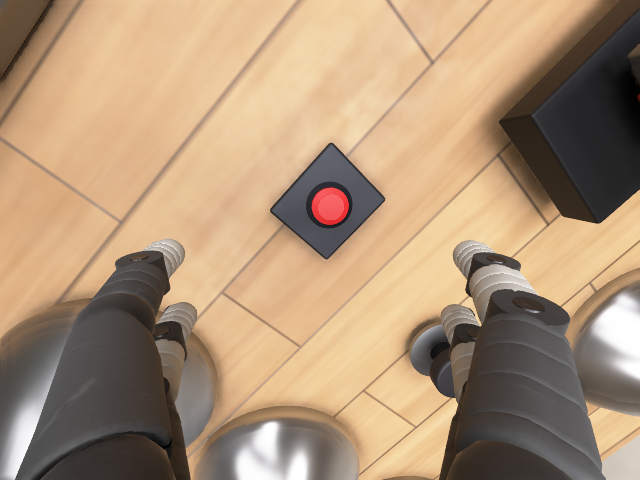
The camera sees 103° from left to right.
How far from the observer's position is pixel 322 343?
35.4 cm

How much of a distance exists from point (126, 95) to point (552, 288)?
0.578 meters

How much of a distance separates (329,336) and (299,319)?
0.166 ft

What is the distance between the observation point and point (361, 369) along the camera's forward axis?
0.375 m

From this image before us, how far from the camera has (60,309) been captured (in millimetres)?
277

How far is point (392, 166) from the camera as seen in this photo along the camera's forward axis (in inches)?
11.54

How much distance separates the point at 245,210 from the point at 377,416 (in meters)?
0.379

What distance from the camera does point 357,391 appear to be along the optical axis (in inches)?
15.24

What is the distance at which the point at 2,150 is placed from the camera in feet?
0.804

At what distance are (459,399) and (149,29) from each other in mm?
349

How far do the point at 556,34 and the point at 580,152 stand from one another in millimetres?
139

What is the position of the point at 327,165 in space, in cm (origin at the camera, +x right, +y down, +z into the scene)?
(0.8, -7.9, 27.1)

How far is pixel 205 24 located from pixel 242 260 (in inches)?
9.19

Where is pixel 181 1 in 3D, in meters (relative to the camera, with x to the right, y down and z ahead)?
(-0.123, -0.213, 0.228)

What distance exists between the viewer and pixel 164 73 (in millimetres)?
242

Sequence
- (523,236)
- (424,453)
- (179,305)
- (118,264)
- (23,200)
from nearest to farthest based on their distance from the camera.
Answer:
(118,264), (179,305), (23,200), (523,236), (424,453)

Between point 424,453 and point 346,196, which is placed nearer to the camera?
point 346,196

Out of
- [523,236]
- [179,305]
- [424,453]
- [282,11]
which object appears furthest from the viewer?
[424,453]

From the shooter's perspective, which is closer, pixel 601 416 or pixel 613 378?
pixel 613 378

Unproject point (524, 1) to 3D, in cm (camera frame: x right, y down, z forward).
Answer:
(20.8, -24.2, 26.0)

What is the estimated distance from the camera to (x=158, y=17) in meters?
0.229

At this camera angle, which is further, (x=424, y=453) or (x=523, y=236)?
(x=424, y=453)

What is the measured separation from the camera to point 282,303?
328 millimetres
